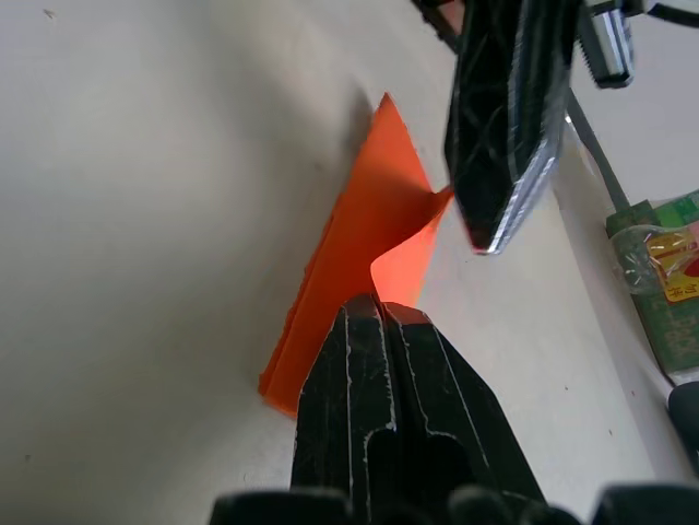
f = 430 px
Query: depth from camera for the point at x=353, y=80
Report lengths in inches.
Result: Depth: 7.1 inches.
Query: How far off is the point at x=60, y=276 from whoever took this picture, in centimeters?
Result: The point at x=60, y=276 sits about 7.2 centimeters away.
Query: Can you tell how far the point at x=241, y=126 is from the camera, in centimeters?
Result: It's about 12.1 centimeters away.
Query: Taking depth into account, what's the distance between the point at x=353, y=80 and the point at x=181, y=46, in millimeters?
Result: It's about 83 millimeters.
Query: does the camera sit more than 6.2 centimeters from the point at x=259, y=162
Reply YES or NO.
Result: YES
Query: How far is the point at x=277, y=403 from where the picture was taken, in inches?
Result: About 3.6 inches.
